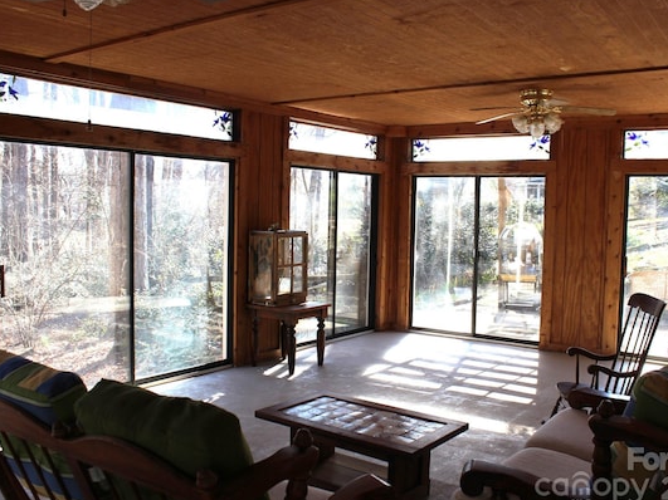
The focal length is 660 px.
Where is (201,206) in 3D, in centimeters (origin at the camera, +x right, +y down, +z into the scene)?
(-117, -39, 594)

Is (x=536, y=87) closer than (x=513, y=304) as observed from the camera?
Yes

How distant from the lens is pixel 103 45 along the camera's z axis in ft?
13.7

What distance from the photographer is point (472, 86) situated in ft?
16.9

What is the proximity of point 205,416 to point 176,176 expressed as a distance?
14.1ft

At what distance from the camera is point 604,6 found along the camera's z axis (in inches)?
122

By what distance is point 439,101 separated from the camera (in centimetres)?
598

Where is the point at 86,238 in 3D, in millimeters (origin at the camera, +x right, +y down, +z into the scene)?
(-1858, -89, 5046)

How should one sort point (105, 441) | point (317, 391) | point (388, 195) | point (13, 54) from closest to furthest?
point (105, 441) → point (13, 54) → point (317, 391) → point (388, 195)

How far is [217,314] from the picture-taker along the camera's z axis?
6159mm

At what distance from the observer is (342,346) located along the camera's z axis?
7.24 m

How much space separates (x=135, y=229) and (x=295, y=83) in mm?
1730

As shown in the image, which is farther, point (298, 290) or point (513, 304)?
point (513, 304)

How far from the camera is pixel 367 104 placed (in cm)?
635

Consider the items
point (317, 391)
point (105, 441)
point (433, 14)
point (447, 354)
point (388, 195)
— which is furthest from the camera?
point (388, 195)

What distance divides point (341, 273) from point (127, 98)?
3.32m

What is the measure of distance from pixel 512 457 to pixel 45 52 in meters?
3.81

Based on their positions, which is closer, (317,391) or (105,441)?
(105,441)

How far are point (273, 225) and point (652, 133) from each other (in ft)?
13.0

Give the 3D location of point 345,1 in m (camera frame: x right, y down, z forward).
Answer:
(0.05, -1.17, 3.12)

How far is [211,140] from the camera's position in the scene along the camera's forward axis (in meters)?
5.90

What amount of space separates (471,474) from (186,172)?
409cm

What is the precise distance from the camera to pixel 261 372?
6054 mm
